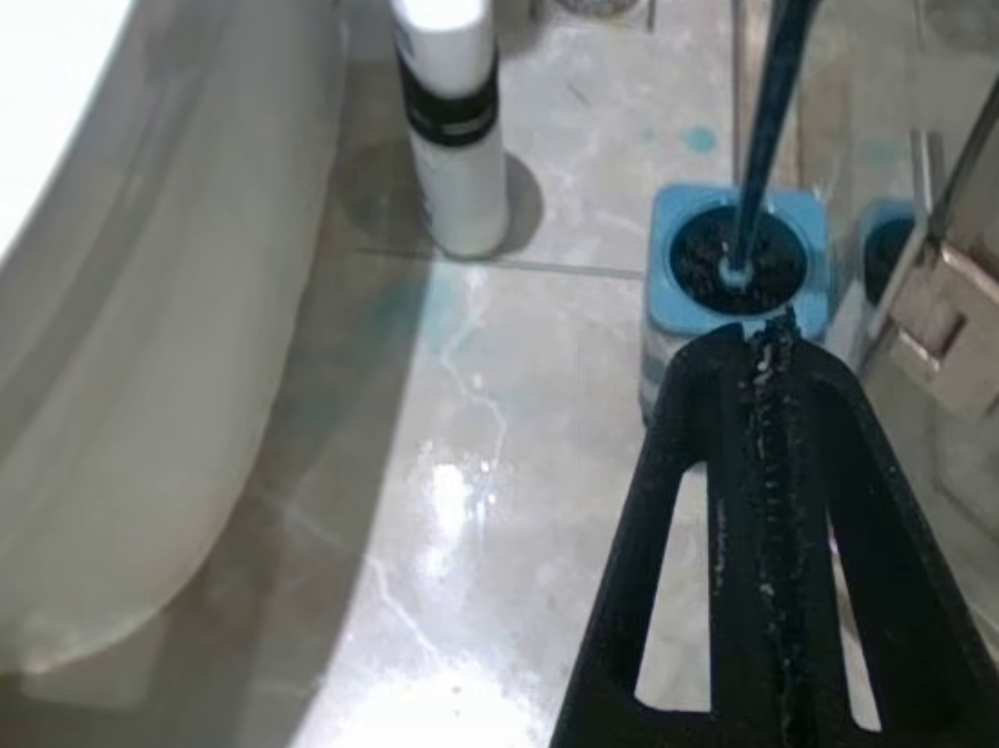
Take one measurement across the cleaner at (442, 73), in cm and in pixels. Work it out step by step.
Actual size ≈ 5.6 cm
Endpoints: (402, 77), (496, 68)
Size in pixels = √((496 - 402)² + (77 - 68)²) = 94 px
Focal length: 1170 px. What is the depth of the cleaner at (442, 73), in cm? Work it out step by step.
Distance from the camera = focal length × actual size / size in pixels = 1170 × 5.6 / 94 = 69.7 cm
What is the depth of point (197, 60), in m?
0.480
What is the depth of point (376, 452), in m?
0.783
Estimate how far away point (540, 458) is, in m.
0.791
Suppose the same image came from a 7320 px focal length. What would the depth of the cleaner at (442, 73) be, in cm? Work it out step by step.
Distance from the camera = focal length × actual size / size in pixels = 7320 × 5.6 / 94 = 436.1 cm
